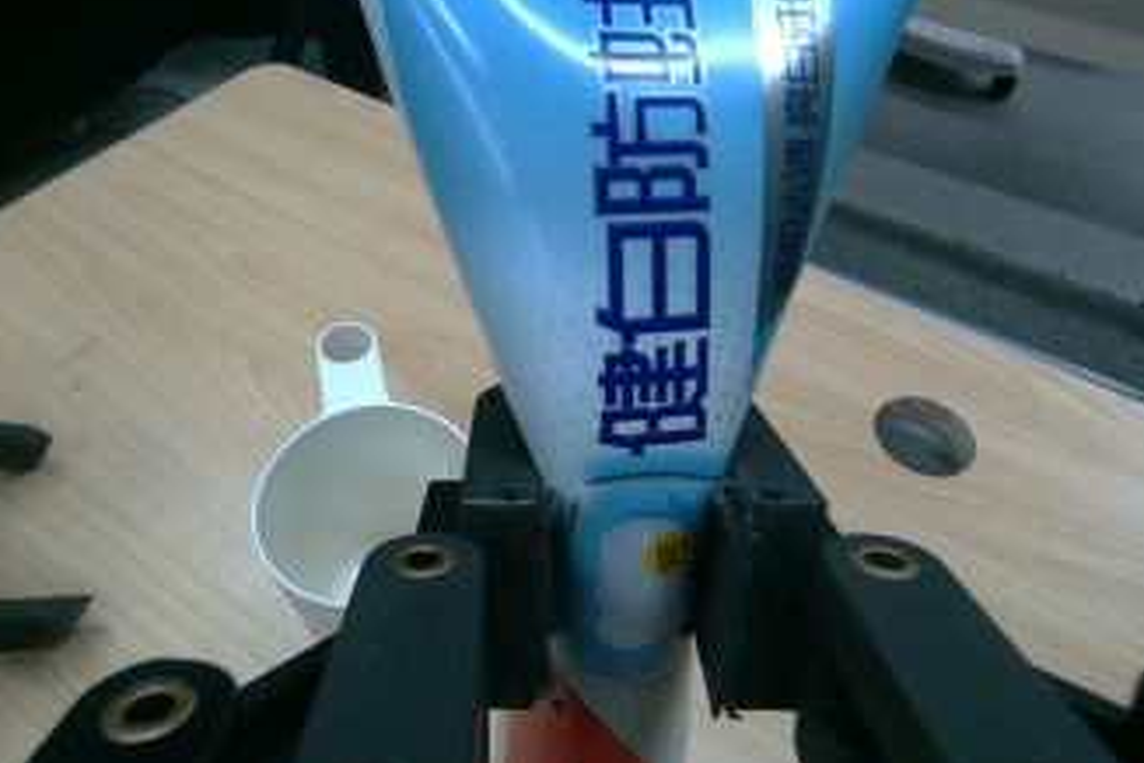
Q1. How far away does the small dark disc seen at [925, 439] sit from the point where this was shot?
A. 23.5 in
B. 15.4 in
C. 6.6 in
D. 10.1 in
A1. B. 15.4 in

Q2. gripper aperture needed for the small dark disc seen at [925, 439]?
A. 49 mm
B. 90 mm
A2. A. 49 mm

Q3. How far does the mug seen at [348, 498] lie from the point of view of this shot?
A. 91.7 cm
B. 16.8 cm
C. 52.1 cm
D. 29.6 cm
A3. D. 29.6 cm

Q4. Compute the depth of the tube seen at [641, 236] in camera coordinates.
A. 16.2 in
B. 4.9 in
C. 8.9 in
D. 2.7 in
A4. D. 2.7 in

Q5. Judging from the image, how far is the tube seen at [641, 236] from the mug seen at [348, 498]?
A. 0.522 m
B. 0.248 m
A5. B. 0.248 m

